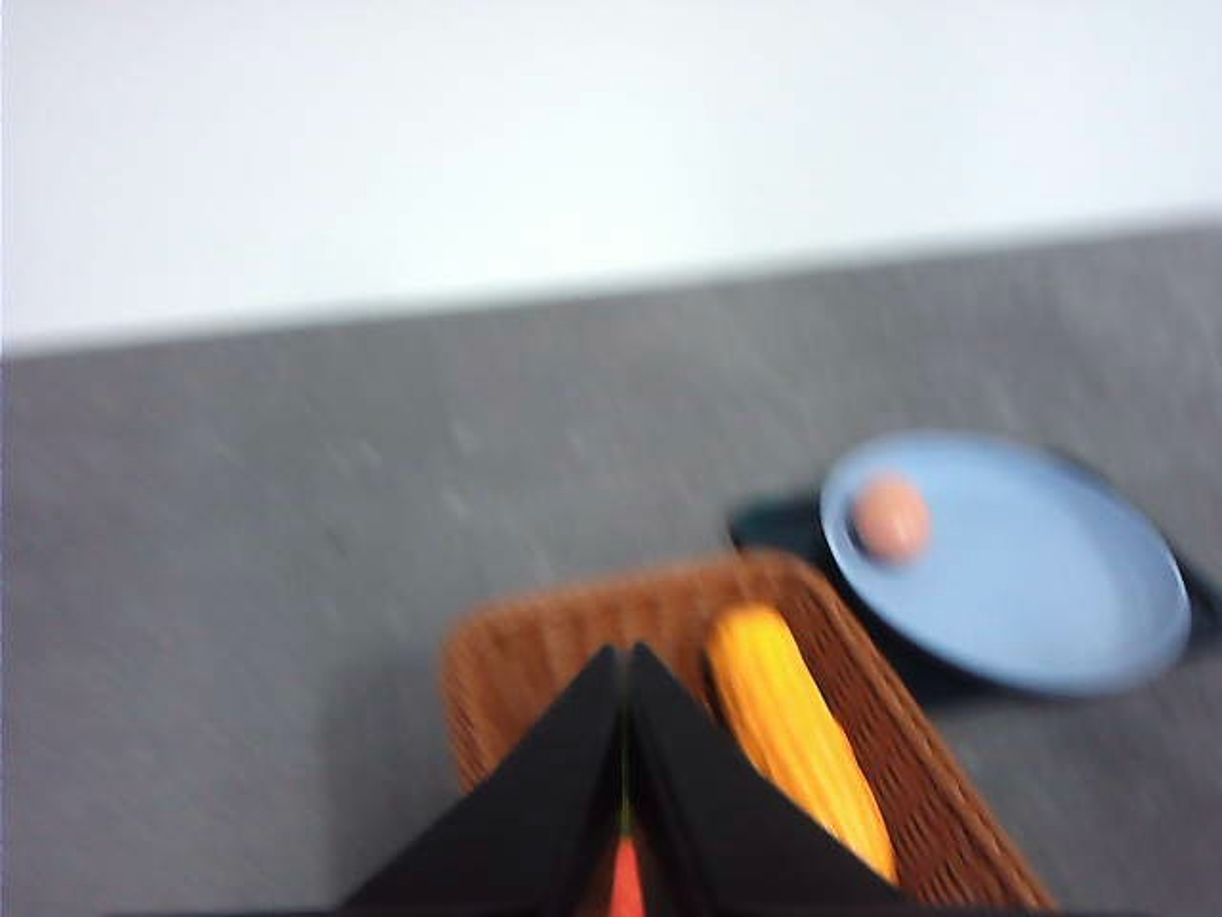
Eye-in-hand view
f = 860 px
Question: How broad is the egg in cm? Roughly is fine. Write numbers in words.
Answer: five centimetres

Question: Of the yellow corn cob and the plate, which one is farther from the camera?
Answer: the plate

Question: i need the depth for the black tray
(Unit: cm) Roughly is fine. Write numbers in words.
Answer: fifty-seven centimetres

